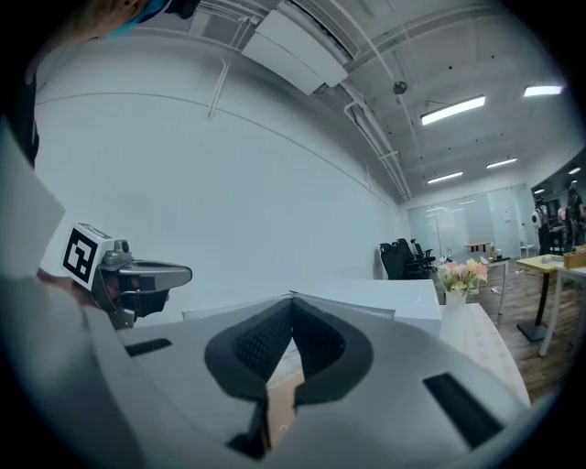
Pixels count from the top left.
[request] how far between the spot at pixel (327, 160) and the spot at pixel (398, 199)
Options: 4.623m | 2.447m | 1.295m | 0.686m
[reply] 4.623m
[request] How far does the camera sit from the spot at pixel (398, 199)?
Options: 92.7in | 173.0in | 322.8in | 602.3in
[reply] 173.0in
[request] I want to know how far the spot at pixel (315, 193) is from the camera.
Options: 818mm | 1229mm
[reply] 1229mm
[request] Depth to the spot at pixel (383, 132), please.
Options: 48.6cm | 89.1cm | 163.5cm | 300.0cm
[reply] 163.5cm
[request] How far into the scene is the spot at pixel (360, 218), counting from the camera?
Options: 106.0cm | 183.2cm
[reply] 183.2cm
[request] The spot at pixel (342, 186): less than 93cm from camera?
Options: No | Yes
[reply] No
